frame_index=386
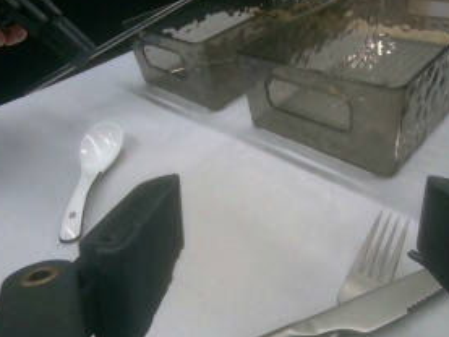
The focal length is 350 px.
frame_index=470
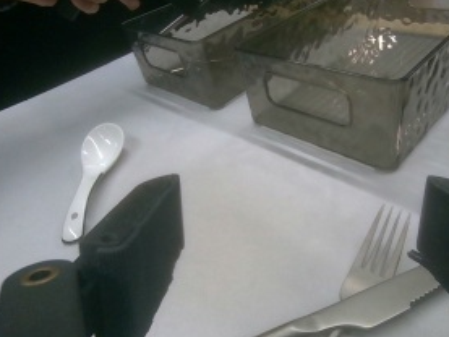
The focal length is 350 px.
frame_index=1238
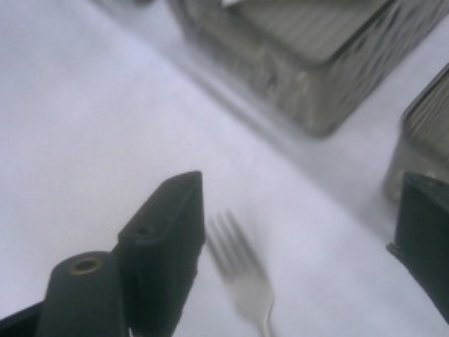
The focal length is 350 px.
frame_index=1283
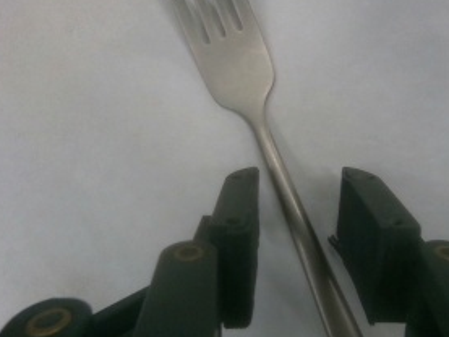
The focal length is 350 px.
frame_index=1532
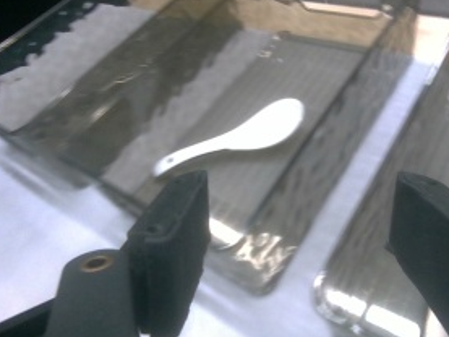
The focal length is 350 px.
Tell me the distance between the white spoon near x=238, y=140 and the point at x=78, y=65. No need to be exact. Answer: ~26 centimetres
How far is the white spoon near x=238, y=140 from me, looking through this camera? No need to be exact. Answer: Approximately 29 centimetres.
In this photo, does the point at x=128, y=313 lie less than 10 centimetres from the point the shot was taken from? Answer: Yes.
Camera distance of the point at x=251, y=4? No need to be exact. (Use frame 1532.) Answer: Depth: 34 centimetres.
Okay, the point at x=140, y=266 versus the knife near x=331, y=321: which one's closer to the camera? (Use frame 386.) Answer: The point at x=140, y=266 is closest.
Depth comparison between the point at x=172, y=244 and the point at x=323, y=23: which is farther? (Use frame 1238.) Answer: The point at x=323, y=23 is deeper.
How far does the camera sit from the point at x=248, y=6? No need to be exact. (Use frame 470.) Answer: Estimated at 54 centimetres.
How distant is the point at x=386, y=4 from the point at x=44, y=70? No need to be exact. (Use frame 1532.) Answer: Approximately 36 centimetres.
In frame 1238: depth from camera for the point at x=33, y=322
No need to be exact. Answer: Approximately 7 centimetres.
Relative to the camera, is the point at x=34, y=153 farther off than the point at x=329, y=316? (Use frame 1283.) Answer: Yes.
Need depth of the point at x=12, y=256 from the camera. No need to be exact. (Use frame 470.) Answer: It's about 29 centimetres away.
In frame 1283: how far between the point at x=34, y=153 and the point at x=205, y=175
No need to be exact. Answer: About 6 centimetres.
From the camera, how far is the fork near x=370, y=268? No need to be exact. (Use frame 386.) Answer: 20 centimetres or so.
